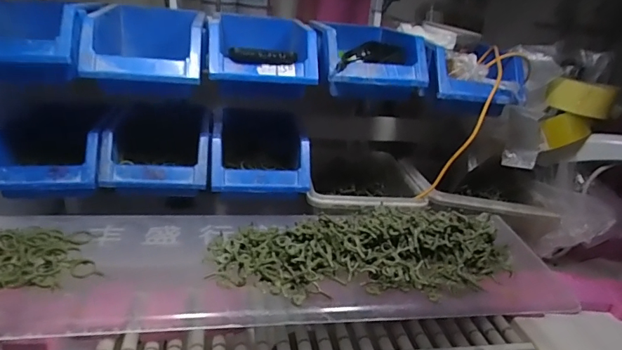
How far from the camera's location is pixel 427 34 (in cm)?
59.5

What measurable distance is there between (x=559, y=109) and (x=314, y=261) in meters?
0.428

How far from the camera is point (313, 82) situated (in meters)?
0.493

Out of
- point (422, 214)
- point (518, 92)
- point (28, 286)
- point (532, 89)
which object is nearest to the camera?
point (28, 286)

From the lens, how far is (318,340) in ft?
1.629

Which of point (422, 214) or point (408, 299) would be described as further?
point (422, 214)

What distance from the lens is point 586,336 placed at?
1.907 feet

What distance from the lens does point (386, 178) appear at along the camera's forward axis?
70.8 centimetres

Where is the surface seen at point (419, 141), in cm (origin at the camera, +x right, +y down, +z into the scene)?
(17.7, -5.4, 71.3)

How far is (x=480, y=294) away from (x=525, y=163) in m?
0.248

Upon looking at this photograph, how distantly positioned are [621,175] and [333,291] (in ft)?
2.385

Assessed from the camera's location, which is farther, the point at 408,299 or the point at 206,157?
the point at 206,157

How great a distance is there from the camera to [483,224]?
0.487 metres

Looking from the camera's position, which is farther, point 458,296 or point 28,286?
point 458,296

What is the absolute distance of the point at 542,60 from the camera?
58.5 cm

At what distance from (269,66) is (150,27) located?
21.8cm

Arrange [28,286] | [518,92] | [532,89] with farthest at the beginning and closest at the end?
[532,89]
[518,92]
[28,286]

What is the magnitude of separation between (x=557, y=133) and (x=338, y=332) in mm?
425

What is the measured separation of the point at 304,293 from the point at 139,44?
0.419 metres

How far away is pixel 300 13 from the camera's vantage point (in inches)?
31.74

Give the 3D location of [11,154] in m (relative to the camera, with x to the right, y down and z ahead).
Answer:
(-0.359, -0.024, 0.523)

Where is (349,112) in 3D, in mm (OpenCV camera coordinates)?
(64, -104, 720)

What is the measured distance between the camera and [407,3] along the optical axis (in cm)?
89.3
